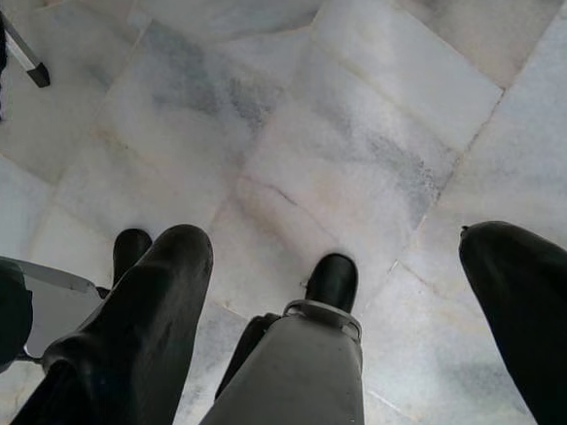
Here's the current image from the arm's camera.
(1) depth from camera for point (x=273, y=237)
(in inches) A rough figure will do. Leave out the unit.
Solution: 24
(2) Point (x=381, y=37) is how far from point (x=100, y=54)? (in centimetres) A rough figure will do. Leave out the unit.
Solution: 46
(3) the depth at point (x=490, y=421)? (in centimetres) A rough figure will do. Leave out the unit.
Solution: 58
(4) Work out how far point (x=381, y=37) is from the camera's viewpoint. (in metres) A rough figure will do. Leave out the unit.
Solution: 0.60
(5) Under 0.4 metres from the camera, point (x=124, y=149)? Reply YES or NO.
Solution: NO
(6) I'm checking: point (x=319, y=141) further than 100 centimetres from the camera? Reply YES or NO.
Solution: NO
